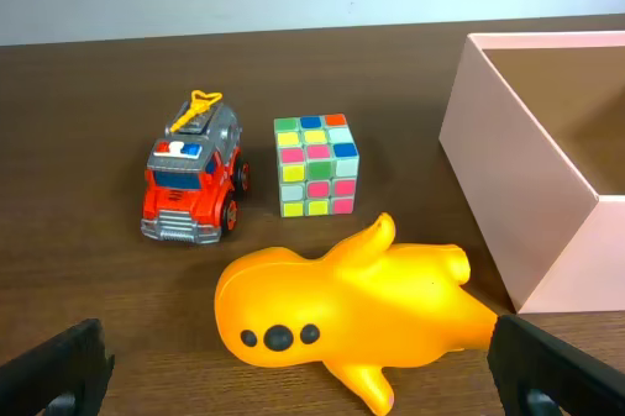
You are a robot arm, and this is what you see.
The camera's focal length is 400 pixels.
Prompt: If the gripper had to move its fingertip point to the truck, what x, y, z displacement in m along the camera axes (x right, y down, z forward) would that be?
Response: (-0.068, -0.054, 0.162)

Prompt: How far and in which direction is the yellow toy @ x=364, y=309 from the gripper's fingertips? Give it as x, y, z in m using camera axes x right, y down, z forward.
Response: (0.031, 0.021, 0.102)

